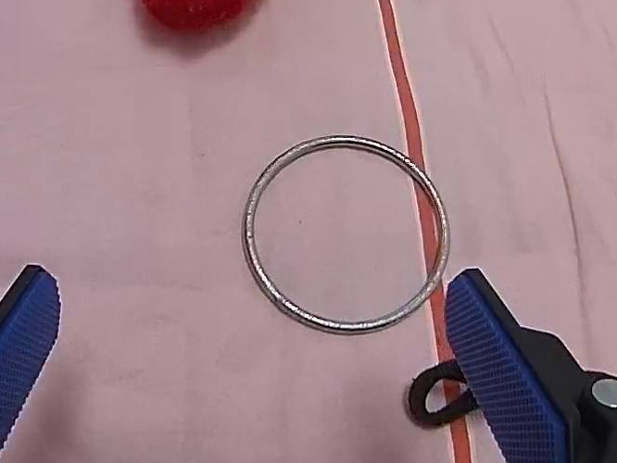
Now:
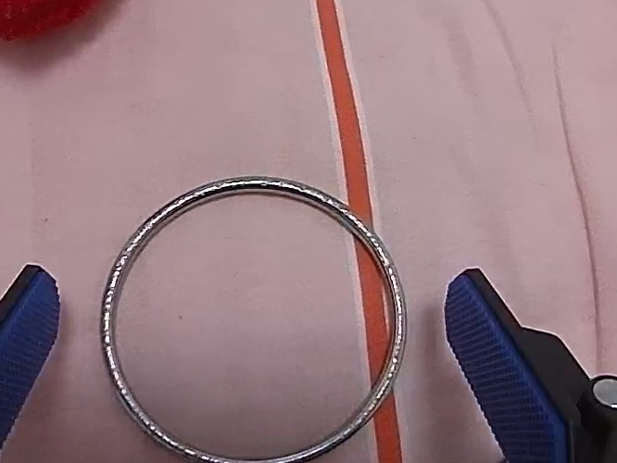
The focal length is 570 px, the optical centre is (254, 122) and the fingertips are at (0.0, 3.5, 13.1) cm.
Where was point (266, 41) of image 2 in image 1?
[352, 51]
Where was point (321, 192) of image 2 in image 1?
[392, 148]
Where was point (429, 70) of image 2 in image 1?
[459, 79]
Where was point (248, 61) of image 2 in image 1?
[341, 63]
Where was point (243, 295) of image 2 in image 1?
[342, 210]
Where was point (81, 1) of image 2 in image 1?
[233, 9]
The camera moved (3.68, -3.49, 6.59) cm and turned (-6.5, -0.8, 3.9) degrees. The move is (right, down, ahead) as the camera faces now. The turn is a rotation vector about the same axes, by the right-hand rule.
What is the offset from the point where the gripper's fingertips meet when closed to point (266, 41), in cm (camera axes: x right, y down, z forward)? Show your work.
Same point in image 1: (352, 51)
Lens distortion: small
Without the rotation = (352, 51) rotated by (6.5, 0.8, -3.9) degrees = (355, -23)
Shift in x = 355 − 266 = 89 px
Pixels from centre = 355 − 254 = 101 px
Depth = (focal length × move right − pixels from centre × move ahead) ÷ shift = (570 × 3.68 − 101 × 6.59) ÷ 89 = (2097.6 − 665.59) ÷ 89 = 1432.01 ÷ 89 = 16.1 cm
Right of the camera = (x − centre x) × depth ÷ focal length = (266 − 254) × 16.1 ÷ 570 = 0.3 cm
Down from the camera = (y − centre y) × depth ÷ focal length = (41 − 122) × 16.1 ÷ 570 = -2.3 cm
From the fingertips = (right, down, depth) − fingertips = (0.3, -2.3, 16.1) − (0.0, 3.5, 13.1) = (0.3, -5.8, 3.0) cm
Between the fingers? no
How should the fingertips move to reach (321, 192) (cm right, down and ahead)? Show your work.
Same point in image 1: (392, 148)
Lens distortion: small
Without the rotation = (392, 148) rotated by (6.5, 0.8, -3.9) degrees = (400, 73)
Shift in y = 73 − 192 = -119 px
Pixels from centre = 73 − 122 = -49 px
Depth = (focal length × move down − pixels from centre × move ahead) ÷ shift = (570 × (-3.49) − (-49) × 6.59) ÷ (-119) = (-1989.3 − (-322.91)) ÷ (-119) = -1666.39 ÷ (-119) = 14.0 cm
Right of the camera = (x − centre x) × depth ÷ focal length = (321 − 254) × 14.0 ÷ 570 = 1.6 cm
Down from the camera = (y − centre y) × depth ÷ focal length = (192 − 122) × 14.0 ÷ 570 = 1.7 cm
From the fingertips = (right, down, depth) − fingertips = (1.6, 1.7, 14.0) − (0.0, 3.5, 13.1) = (1.6, -1.8, 0.9) cm
Between the fingers? maybe
